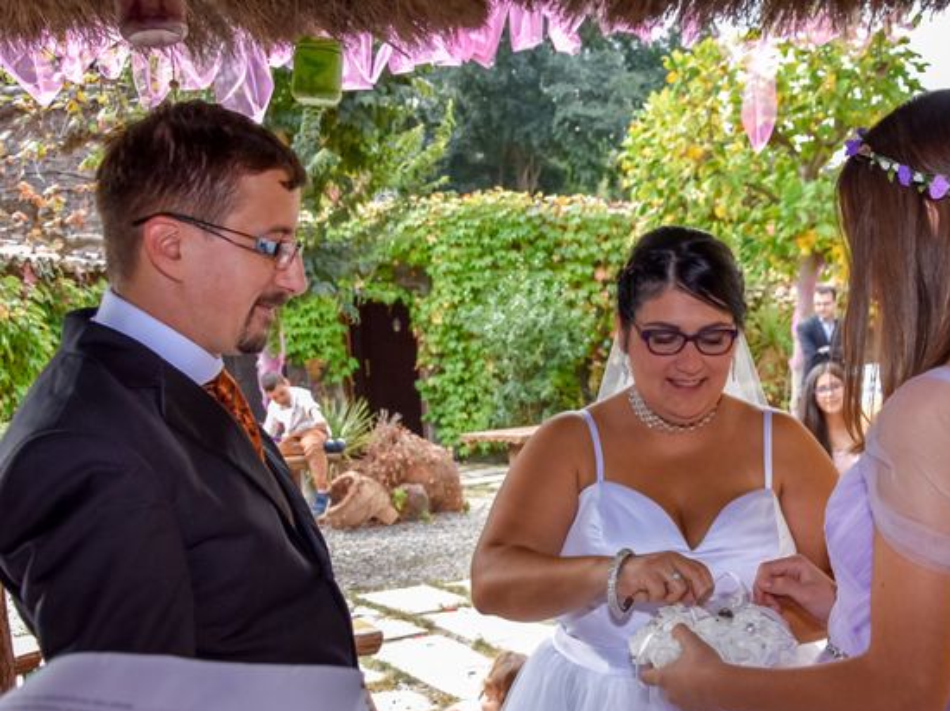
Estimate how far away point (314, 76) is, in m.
3.514
